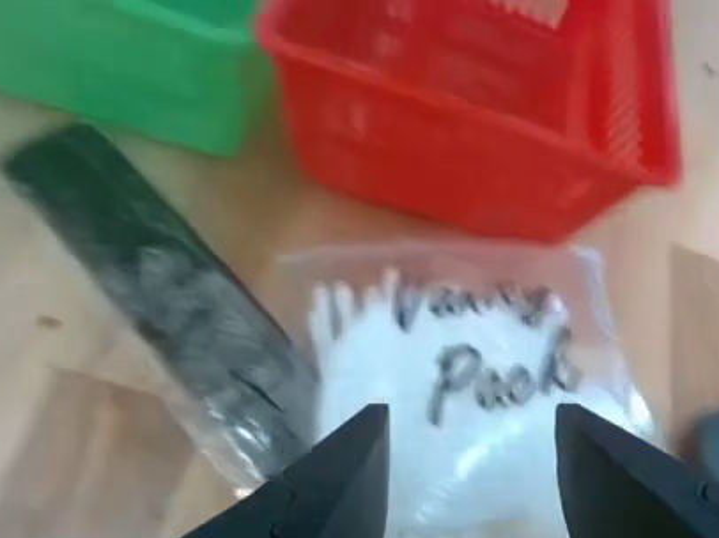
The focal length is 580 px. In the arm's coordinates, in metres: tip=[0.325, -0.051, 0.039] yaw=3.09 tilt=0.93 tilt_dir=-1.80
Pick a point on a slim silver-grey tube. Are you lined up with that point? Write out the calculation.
Slim silver-grey tube: at (162, 291)
Going straight down, the gripper lands at: (453, 457)
Error right in the image: about -0.076 m
Error up in the image: about 0.048 m
Image right, in the arm's axes = (cos(yaw), sin(yaw)) = (cos(3.09), sin(3.09)) = (-0.999, 0.052)
Image up, in the arm's axes = (-sin(yaw), cos(yaw)) = (-0.052, -0.999)
Move = error right * image right + error up * image up = -0.076 * (-0.999, 0.052) + 0.048 * (-0.052, -0.999) = (0.073, -0.052) m
Goal = tip + move = (0.325, -0.051) + (0.073, -0.052) = (0.398, -0.103) m
Length of the move = sqrt(0.073^2 + (-0.052)^2) = 0.090 m
Lined up (within 0.02 m)? 0.090 >= 0.02, so no
